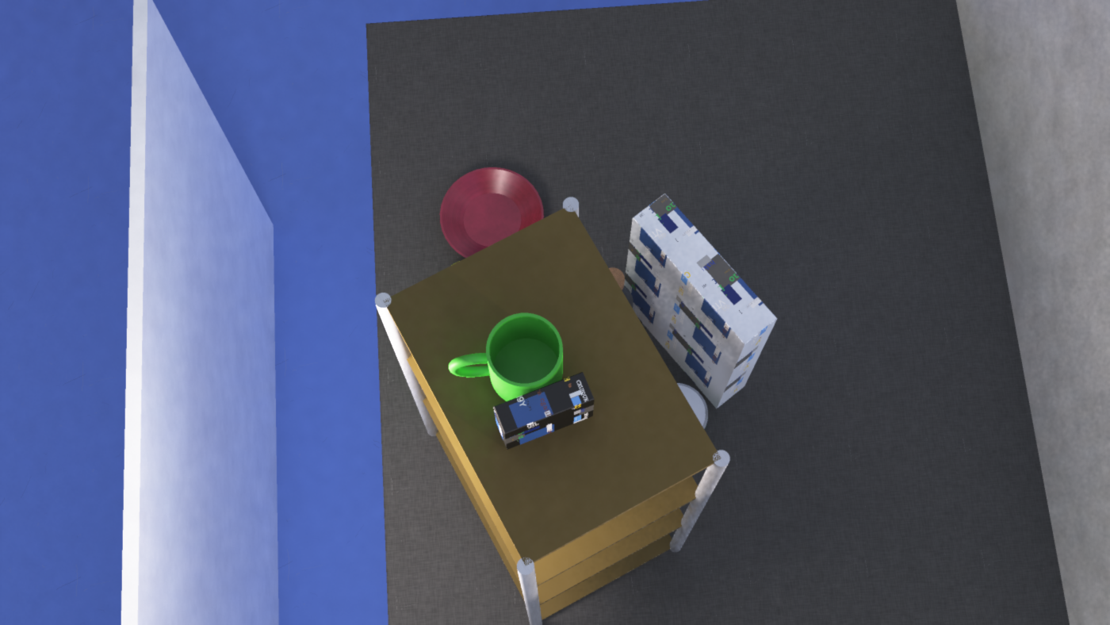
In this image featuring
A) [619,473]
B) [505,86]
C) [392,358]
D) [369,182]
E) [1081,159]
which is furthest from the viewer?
[369,182]

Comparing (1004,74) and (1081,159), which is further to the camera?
(1004,74)

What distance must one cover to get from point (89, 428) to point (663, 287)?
145.4cm

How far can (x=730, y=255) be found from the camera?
198.9 centimetres

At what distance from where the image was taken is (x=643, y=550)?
1.85m

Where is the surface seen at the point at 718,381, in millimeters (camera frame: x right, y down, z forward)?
(212, 89, 1821)

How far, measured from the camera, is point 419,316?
53.93 inches

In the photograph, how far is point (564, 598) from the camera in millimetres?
1837

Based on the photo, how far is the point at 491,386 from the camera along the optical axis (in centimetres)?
134.8

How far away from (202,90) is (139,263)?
117.6 cm

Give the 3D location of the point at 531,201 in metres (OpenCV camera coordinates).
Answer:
(-0.033, -0.157, 1.999)

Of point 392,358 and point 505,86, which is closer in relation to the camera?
point 392,358

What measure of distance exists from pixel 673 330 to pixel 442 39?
0.59m

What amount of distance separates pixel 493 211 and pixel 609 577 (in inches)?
21.32

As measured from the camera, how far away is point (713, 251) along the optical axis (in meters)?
1.66

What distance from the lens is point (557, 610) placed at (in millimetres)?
1832

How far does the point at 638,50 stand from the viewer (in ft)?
6.85

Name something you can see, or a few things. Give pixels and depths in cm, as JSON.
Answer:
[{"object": "plate", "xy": [488, 208], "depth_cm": 200.9}]
